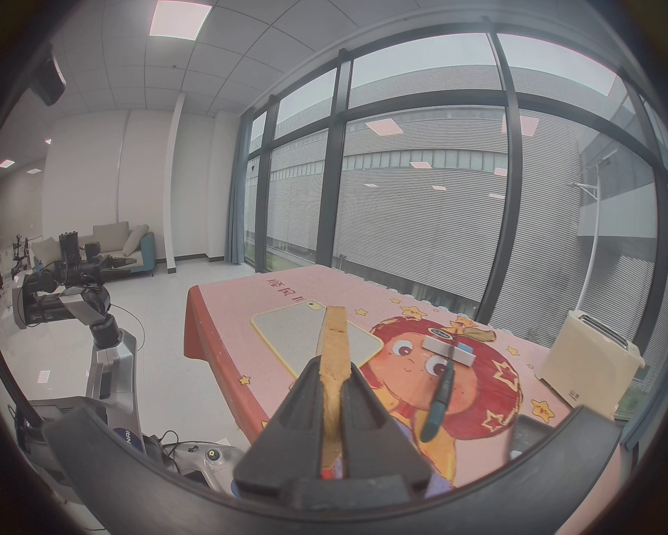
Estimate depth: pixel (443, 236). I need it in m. Approximately 1.163 m.
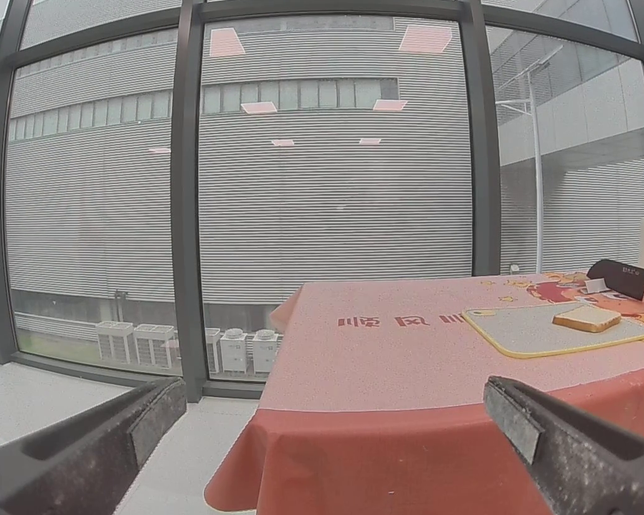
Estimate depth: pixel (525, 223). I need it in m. Approximately 1.529 m.
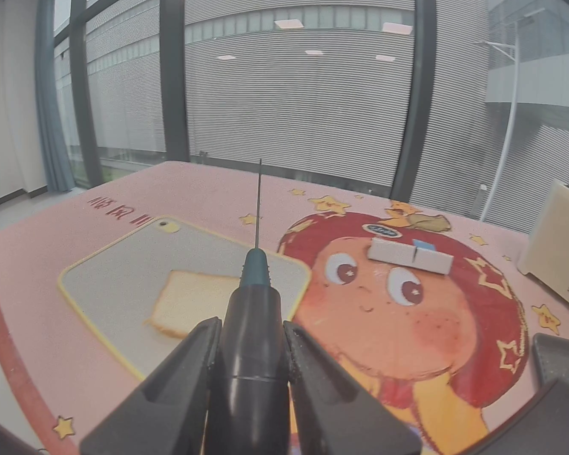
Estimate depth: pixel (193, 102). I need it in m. Approximately 1.313 m.
